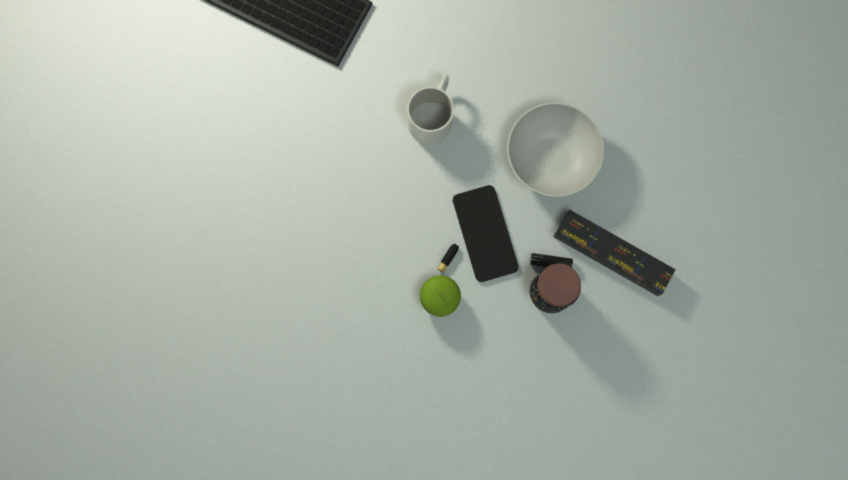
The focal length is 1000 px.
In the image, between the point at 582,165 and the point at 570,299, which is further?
the point at 582,165

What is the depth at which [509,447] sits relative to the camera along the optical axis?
5.375ft

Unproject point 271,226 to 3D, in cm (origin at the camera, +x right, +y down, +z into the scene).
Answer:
(-25.9, -2.3, 169.5)

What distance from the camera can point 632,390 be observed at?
165.4 cm

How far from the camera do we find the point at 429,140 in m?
1.69

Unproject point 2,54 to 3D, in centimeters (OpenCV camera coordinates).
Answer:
(-73.6, -32.4, 174.1)

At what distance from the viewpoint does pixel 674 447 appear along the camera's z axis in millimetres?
1639

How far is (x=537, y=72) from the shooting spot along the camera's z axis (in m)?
1.74

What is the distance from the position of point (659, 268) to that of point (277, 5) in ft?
2.61

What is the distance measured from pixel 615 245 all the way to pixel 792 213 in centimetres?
31.9

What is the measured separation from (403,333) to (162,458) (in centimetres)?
44.4

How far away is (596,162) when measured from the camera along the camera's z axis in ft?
5.49

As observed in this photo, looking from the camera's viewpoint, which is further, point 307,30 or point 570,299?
point 307,30

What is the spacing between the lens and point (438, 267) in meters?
1.67

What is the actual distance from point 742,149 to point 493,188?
0.44 m

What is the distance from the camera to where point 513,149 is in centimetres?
168.7

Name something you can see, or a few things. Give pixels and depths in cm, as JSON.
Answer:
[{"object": "phone", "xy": [485, 233], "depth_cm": 168.6}, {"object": "plug", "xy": [448, 257], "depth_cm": 167.2}]
